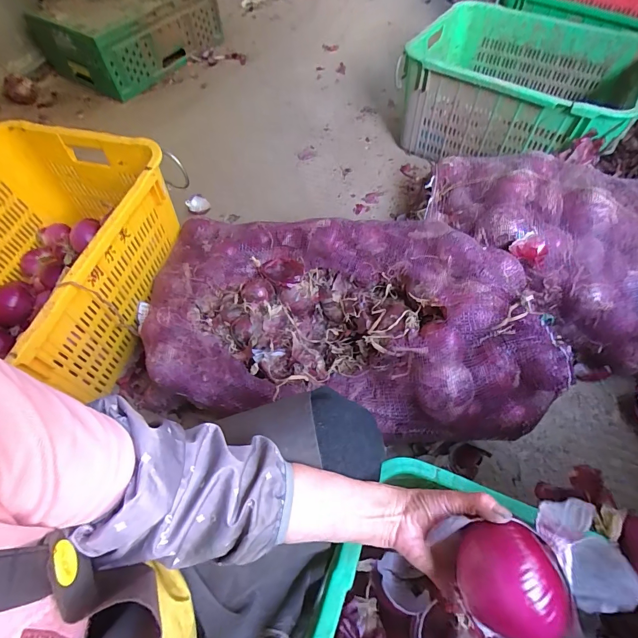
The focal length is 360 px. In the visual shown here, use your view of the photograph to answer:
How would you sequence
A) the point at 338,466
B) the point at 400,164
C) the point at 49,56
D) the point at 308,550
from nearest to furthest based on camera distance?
the point at 338,466
the point at 308,550
the point at 400,164
the point at 49,56

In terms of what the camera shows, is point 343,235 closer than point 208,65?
Yes

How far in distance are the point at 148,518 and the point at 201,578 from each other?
18.6 cm

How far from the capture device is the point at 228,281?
2.813ft

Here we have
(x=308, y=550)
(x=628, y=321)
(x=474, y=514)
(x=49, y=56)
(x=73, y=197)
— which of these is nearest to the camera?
(x=474, y=514)

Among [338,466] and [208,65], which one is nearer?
[338,466]

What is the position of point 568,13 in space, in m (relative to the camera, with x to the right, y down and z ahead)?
(0.737, -0.901, 1.066)

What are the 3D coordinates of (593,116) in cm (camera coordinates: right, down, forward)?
(60.3, -44.4, 79.2)

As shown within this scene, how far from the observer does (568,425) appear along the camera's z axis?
76.5 centimetres

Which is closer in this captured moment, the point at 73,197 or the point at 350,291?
the point at 350,291

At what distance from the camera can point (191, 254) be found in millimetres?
888

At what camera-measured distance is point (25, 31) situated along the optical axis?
1353 millimetres

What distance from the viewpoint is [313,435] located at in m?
0.37

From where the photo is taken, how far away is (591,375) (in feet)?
2.58

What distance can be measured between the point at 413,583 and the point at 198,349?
0.56 m

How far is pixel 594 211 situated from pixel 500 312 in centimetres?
32.9

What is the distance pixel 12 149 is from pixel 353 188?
860 millimetres

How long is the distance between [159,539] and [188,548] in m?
0.04

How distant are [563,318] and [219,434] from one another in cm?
75.2

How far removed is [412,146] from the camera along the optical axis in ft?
3.79

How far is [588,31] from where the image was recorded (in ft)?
3.31

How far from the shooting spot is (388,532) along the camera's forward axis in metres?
0.35

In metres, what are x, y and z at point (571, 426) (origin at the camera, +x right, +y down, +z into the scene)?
(0.535, 0.227, 0.765)
